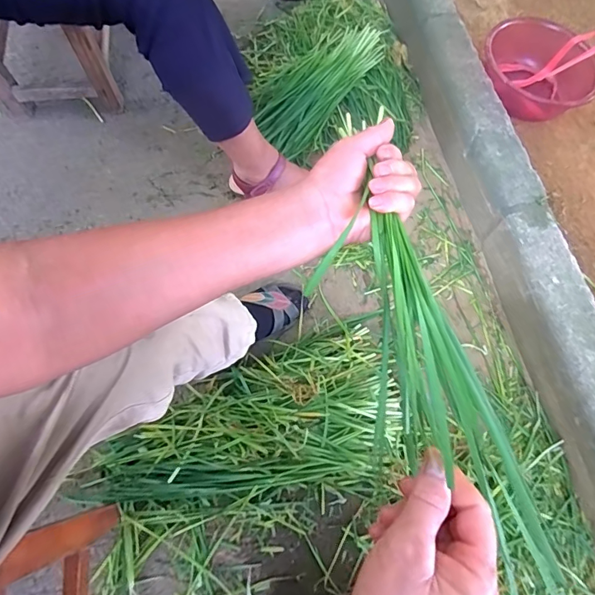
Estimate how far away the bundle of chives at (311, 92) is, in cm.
100.2
